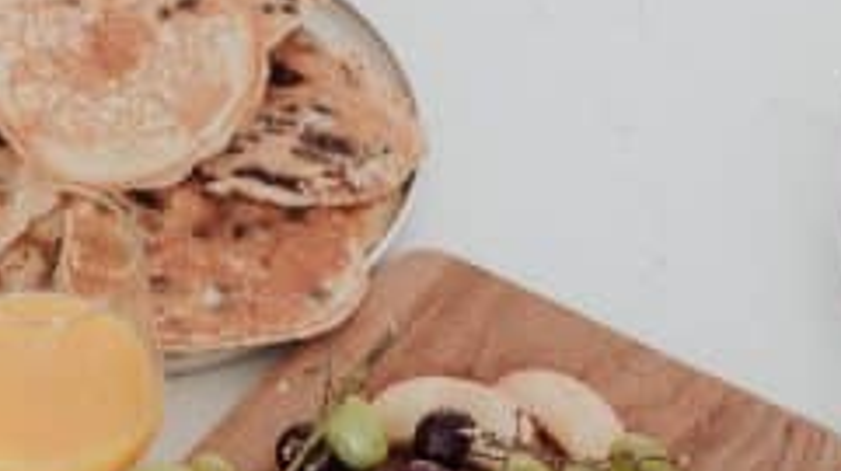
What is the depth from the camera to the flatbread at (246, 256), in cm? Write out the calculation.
Edge pixels: (135, 232), (397, 209)
Physical span across the line of sight: about 13.2 cm
Apparent span = sqrt((397 - 135)^2 + (232 - 209)^2) = 263 px
Focal length: about 2460 px
Depth = focal length * physical span / apparent span = 2460 * 13.2 / 263 = 123.5 cm
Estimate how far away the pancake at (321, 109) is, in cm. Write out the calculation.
Edge pixels: (322, 38), (217, 195)
Physical span across the line of sight: about 10.0 cm
Apparent span = sqrt((322 - 217)^2 + (195 - 38)^2) = 189 px
Depth = focal length * physical span / apparent span = 2460 * 10.0 / 189 = 130.2 cm
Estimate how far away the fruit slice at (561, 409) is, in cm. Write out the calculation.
Edge pixels: (513, 371), (605, 459)
Physical span across the line of sight: about 6.1 cm
Apparent span = sqrt((605 - 513)^2 + (459 - 371)^2) = 127 px
Depth = focal length * physical span / apparent span = 2460 * 6.1 / 127 = 118.2 cm
